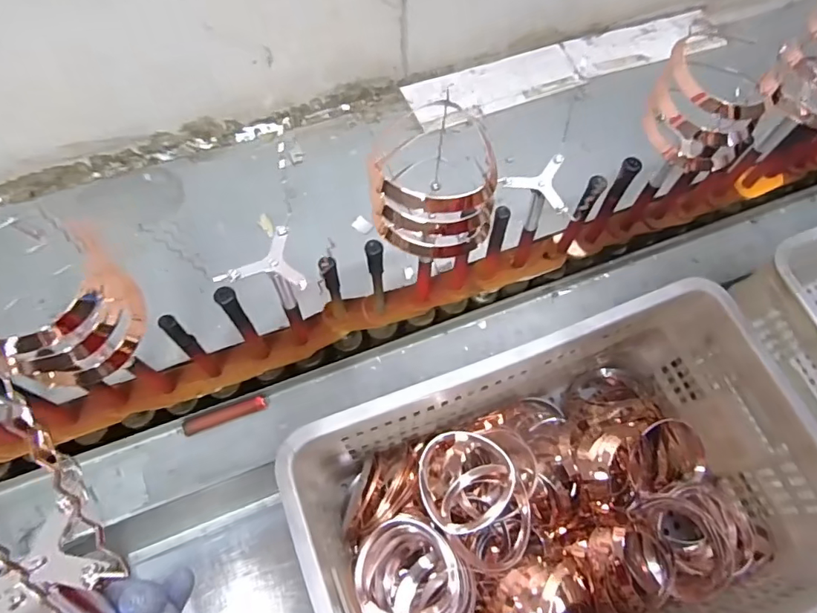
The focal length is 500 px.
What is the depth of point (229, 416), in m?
0.582
